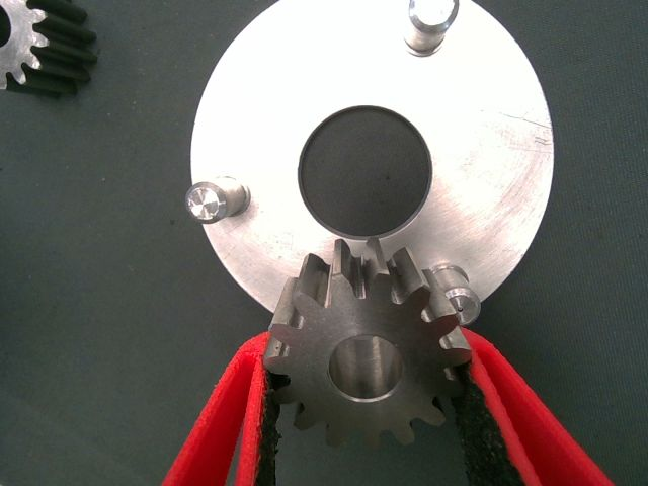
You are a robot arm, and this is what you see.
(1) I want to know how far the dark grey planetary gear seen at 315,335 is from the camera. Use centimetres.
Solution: 7.7 cm.
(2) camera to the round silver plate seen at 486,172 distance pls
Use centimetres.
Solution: 14.2 cm.
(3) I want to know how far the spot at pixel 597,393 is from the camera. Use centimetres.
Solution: 16.5 cm.
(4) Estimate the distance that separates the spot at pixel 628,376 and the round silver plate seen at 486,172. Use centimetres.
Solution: 10.8 cm.
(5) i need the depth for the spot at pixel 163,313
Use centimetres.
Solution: 17.7 cm.
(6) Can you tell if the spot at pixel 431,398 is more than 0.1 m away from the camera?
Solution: No.
